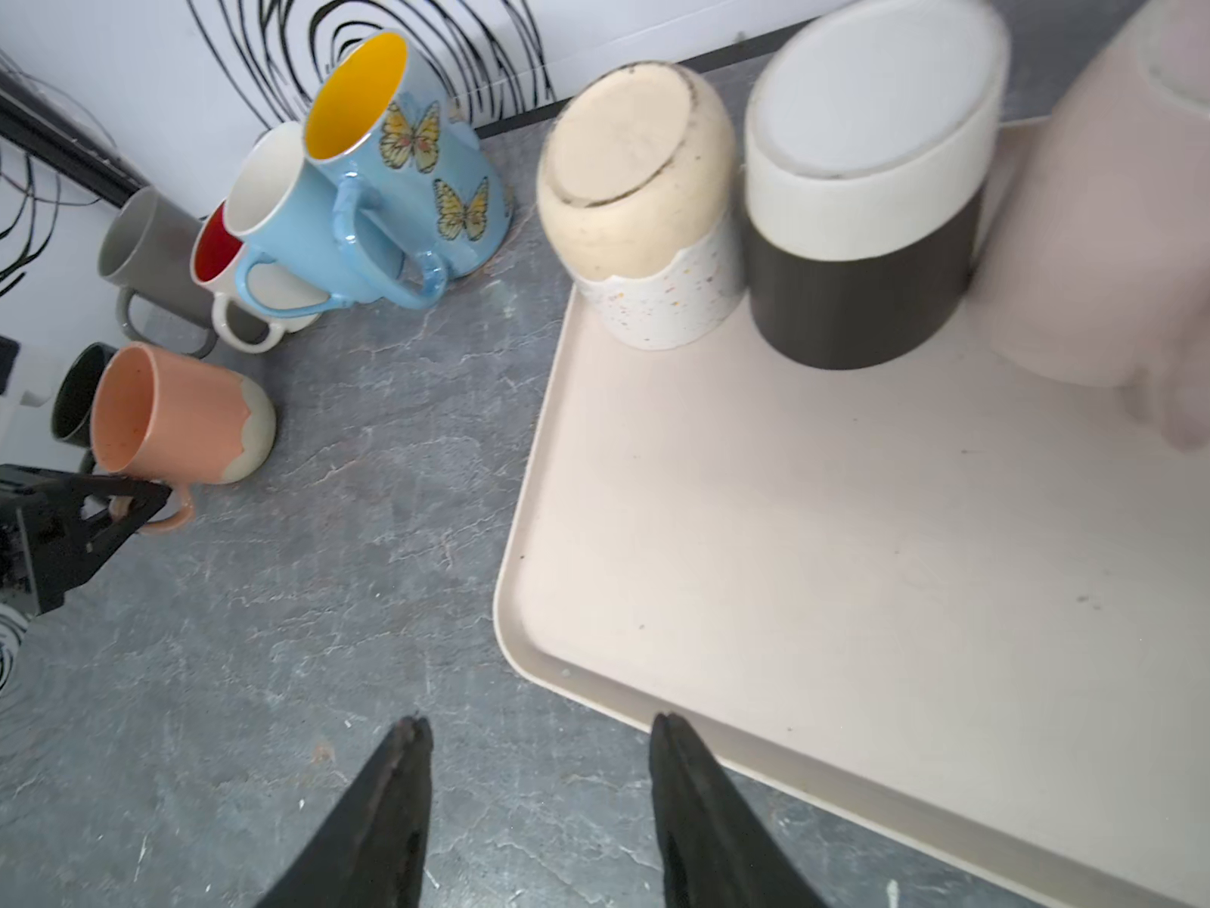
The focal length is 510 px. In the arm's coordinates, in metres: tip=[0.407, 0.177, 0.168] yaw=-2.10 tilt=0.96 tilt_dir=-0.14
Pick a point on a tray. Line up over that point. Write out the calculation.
Tray: at (811, 589)
Where the gripper would land: (701, 700)
Offset right in the image ≈ 0.051 m
Offset up in the image ≈ 0.040 m
Image right, in the arm's axes = (cos(yaw), sin(yaw)) = (cos(-2.10), sin(-2.10)) = (-0.505, -0.863)
Image up, in the arm's axes = (-sin(yaw), cos(yaw)) = (0.863, -0.505)
Move = offset right × image right + offset up × image up = 0.051 × (-0.505, -0.863) + 0.040 × (0.863, -0.505) = (0.009, -0.064) m
New position = tip + move = (0.407, 0.177) + (0.009, -0.064) = (0.416, 0.113) m
Length of the move = √(0.009² + (-0.064)²) = 0.065 m
Lined up before moving (within 0.02 m)? 0.065 ≥ 0.02, so no
